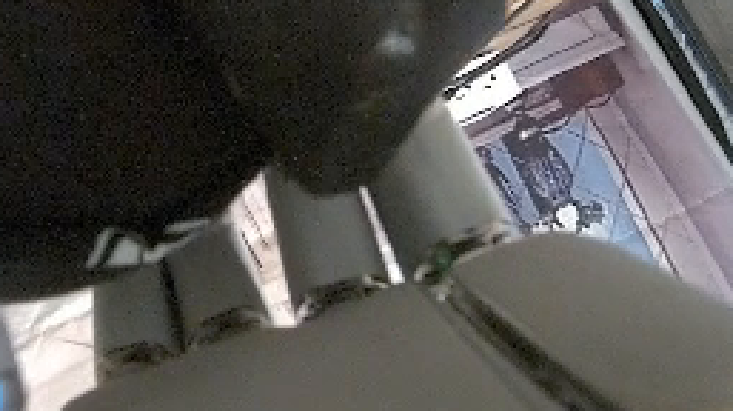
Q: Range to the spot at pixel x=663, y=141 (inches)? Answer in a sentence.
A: In this image, the depth of the spot at pixel x=663, y=141 is roughly 32.5 in.
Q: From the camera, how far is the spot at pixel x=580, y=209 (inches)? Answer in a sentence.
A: The depth of the spot at pixel x=580, y=209 is 30.9 in.
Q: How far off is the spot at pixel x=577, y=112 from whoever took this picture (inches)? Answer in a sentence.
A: The spot at pixel x=577, y=112 appears at a camera distance of 31.6 in.
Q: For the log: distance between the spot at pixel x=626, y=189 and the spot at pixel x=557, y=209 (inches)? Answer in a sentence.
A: The direct distance between the spot at pixel x=626, y=189 and the spot at pixel x=557, y=209 works out to 3.0 in.
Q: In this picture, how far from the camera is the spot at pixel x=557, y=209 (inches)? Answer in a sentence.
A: The distance from the camera to the spot at pixel x=557, y=209 is 30.6 in.
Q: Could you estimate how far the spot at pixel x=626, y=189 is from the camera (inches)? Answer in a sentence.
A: The camera sees the spot at pixel x=626, y=189 at a depth of 31.6 in.
